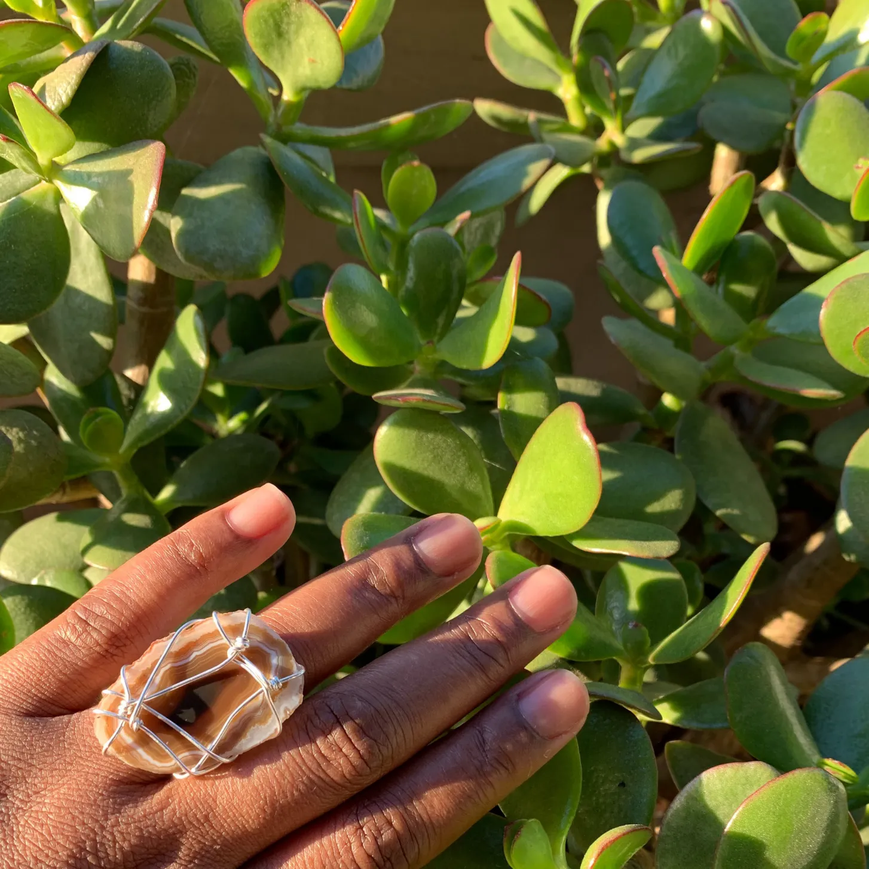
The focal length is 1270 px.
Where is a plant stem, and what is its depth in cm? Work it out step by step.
Pixel: (147, 315)
Edges: (141, 382), (150, 260)
Apparent size = √((150 − 141)² + (382 − 260)²) = 122 px
Real size ≈ 3.2 cm
Depth = focal length × real size / apparent size = 1270 × 3.2 / 122 = 33.3 cm
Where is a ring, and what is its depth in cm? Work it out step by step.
Pixel: (201, 696)
Edges: (100, 743), (291, 652)
Apparent size = √((291 − 100)² + (743 − 652)²) = 212 px
Real size ≈ 4.1 cm
Depth = focal length × real size / apparent size = 1270 × 4.1 / 212 = 24.6 cm
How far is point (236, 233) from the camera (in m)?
0.272
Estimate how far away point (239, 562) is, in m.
0.275
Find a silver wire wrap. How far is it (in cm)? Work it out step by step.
Pixel: (140, 703)
Edges: (103, 746), (298, 663)
Apparent size = √((298 − 103)² + (746 − 663)²) = 212 px
Real size ≈ 4.1 cm
Depth = focal length × real size / apparent size = 1270 × 4.1 / 212 = 24.6 cm
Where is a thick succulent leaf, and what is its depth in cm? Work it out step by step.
Pixel: (388, 129)
Edges: (281, 140), (469, 116)
Apparent size = √((469 − 281)² + (140 − 116)²) = 190 px
Real size ≈ 4.5 cm
Depth = focal length × real size / apparent size = 1270 × 4.5 / 190 = 30.1 cm
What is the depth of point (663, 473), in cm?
29.0
